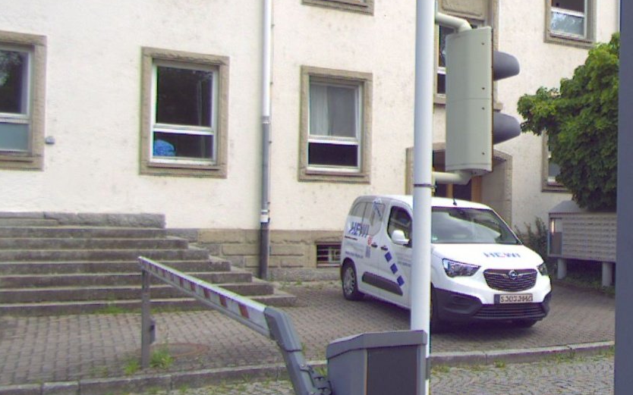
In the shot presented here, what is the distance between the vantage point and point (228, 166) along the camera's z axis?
50.2ft

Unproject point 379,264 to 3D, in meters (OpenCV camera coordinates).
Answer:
(0.95, 0.97, 11.35)

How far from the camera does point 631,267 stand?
14.7 m

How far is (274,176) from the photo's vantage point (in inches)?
612

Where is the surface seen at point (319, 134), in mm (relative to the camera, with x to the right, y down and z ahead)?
(90, -1258, 15967)

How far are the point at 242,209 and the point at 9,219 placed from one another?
3882 millimetres

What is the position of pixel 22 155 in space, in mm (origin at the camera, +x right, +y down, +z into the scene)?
(-4876, -689, 14282)

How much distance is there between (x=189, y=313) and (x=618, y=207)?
9.98 m

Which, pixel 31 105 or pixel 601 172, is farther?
pixel 31 105

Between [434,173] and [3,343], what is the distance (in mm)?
7384

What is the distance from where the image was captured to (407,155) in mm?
2896

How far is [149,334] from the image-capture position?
9433mm

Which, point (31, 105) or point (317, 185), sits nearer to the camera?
point (31, 105)

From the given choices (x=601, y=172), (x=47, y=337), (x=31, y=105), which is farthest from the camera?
(x=31, y=105)

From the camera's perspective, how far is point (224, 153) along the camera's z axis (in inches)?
601

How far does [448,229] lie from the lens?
116 inches

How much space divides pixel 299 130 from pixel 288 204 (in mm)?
1446

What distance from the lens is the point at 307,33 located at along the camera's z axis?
621 inches

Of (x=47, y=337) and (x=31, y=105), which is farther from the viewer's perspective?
(x=31, y=105)

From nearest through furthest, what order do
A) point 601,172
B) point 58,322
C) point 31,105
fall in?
point 601,172 < point 58,322 < point 31,105

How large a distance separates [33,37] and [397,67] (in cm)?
677

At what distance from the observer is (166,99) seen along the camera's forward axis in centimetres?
2166

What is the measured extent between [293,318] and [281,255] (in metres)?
4.92
